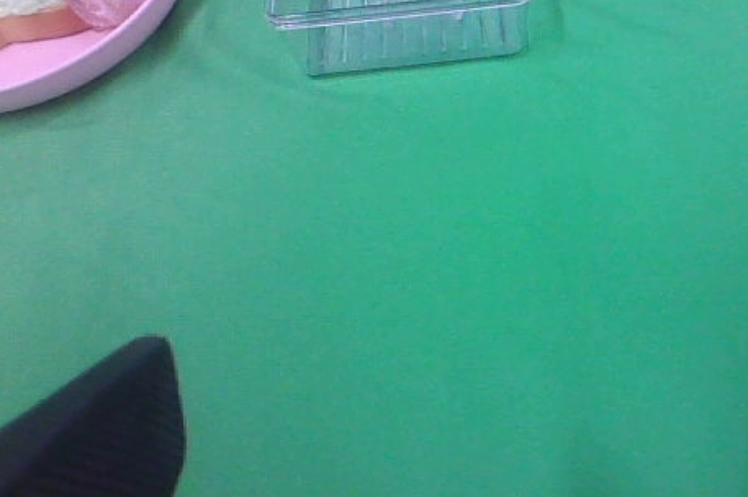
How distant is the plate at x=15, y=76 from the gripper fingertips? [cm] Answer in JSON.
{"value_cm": 41.8}

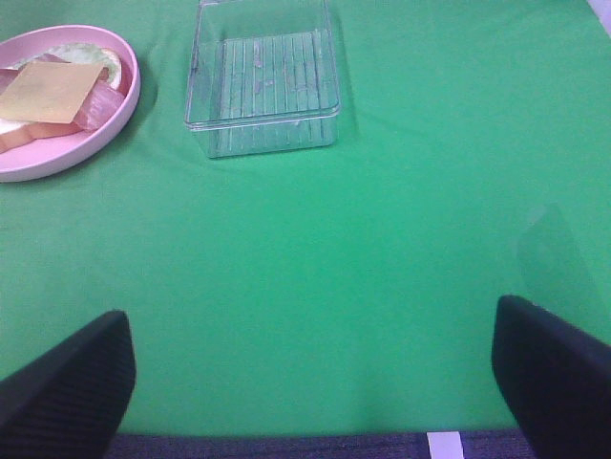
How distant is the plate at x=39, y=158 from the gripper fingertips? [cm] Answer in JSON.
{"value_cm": 41.8}

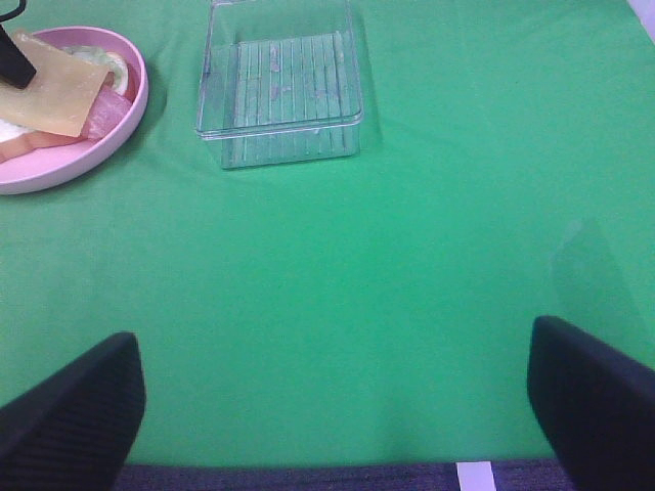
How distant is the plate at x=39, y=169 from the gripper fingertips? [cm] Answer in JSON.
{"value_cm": 41.8}

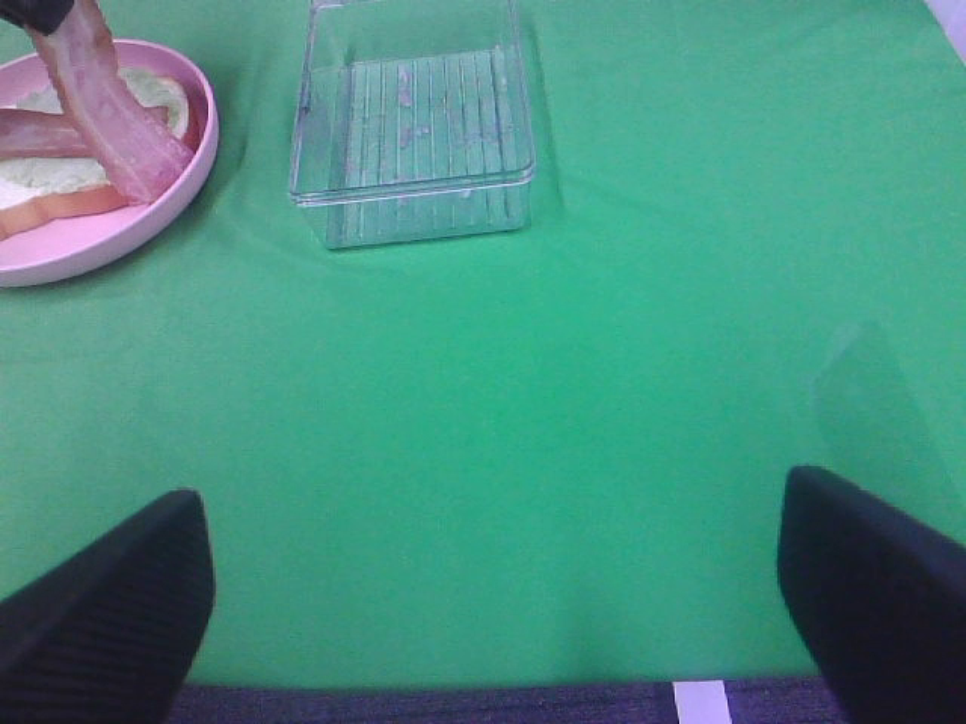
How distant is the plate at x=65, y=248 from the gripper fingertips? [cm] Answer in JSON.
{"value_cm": 41.6}

